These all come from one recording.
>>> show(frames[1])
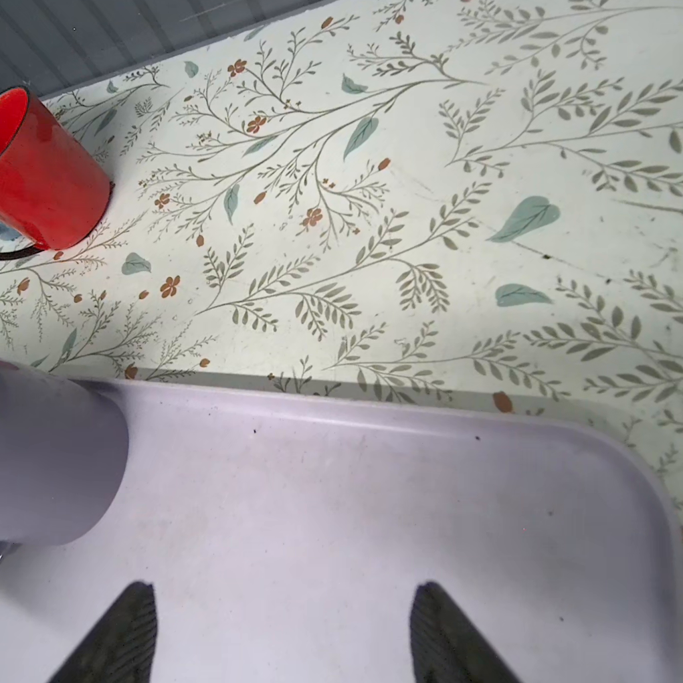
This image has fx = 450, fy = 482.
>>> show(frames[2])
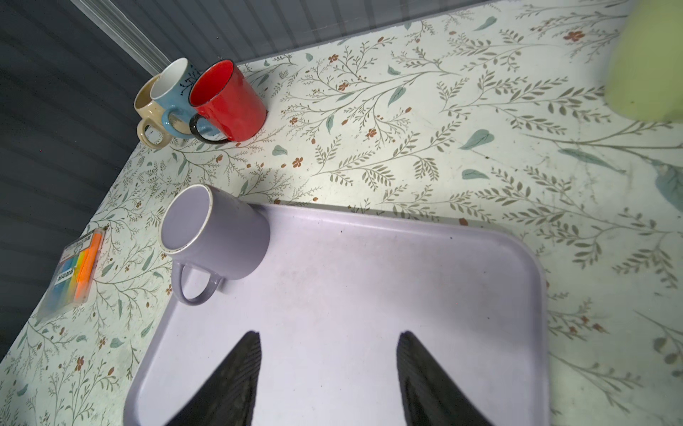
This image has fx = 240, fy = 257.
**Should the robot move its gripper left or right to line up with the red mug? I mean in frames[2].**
left

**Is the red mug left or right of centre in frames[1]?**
left

